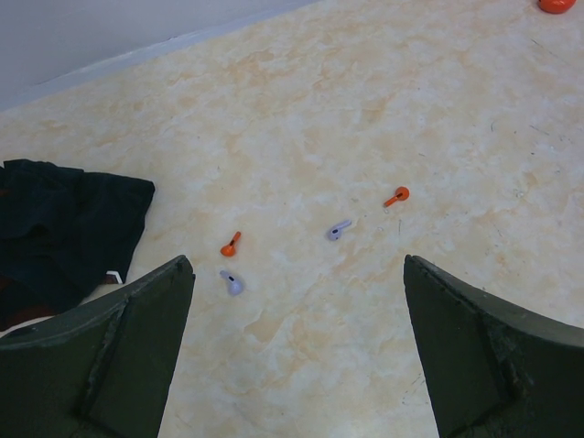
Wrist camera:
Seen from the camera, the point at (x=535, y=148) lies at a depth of 42.9 centimetres.
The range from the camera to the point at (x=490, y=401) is 8.1 centimetres.
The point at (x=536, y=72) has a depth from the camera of 48.2 centimetres.
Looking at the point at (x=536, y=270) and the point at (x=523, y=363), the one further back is the point at (x=536, y=270).
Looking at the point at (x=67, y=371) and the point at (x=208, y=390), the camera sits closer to the point at (x=67, y=371).
